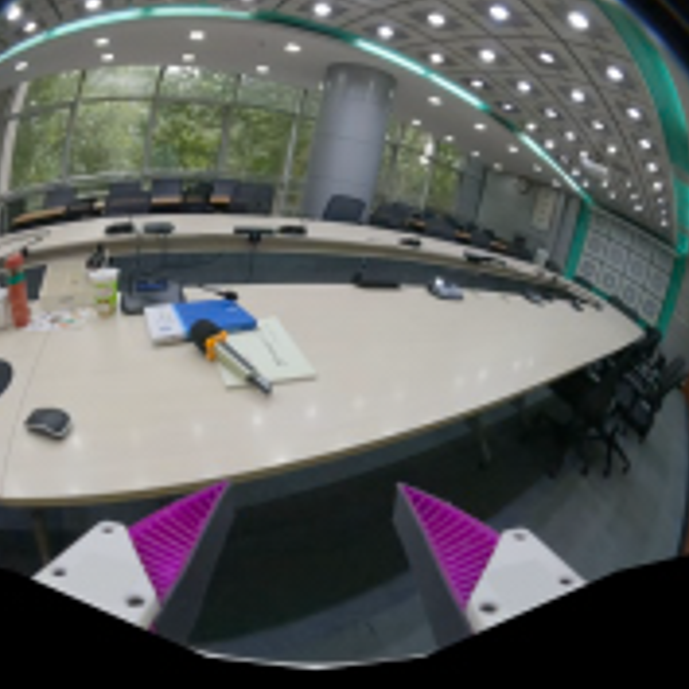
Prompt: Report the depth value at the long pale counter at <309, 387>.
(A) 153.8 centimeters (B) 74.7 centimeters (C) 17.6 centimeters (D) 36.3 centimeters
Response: B

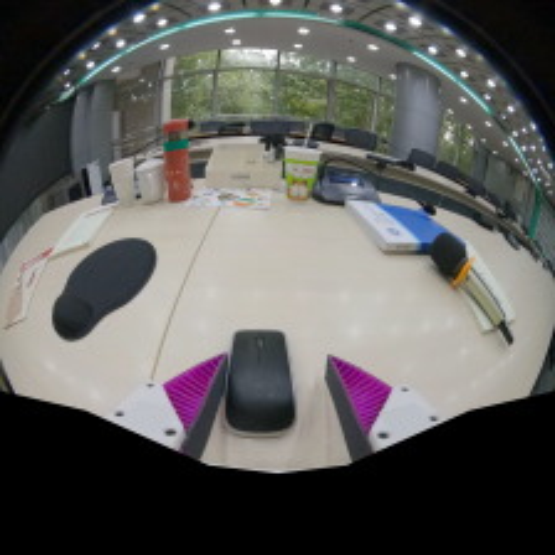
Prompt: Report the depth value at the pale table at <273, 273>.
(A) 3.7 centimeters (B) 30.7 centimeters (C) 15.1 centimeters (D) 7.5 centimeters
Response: B

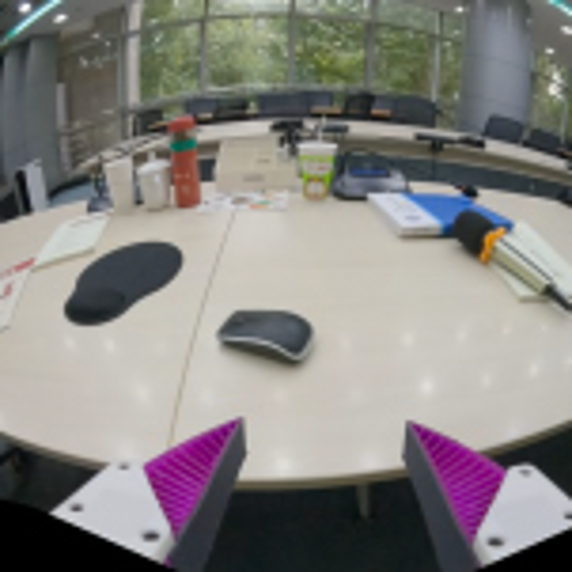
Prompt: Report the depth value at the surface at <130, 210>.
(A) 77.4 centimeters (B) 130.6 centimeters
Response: A

